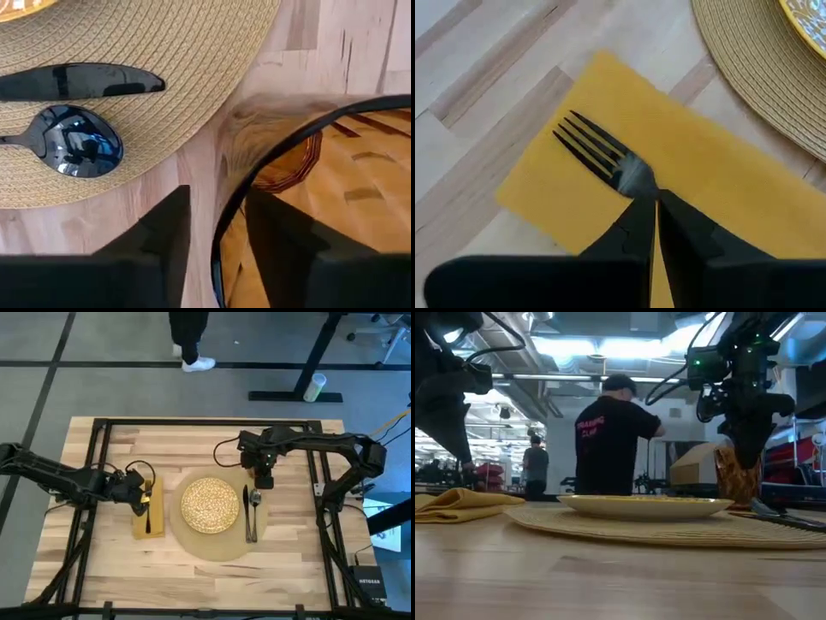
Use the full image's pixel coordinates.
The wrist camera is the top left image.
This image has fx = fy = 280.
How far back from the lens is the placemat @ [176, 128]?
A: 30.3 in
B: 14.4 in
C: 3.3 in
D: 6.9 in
D
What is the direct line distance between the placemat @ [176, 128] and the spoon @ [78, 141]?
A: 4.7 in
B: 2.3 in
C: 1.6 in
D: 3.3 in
B
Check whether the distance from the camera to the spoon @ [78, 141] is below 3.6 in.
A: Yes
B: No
B
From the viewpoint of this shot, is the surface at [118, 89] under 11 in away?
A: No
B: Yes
B
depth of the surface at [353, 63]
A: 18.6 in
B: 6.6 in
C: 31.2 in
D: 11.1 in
B
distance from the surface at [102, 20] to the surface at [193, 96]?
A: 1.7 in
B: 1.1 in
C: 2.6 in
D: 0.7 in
C
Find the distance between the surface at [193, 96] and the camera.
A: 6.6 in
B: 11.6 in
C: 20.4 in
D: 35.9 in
A
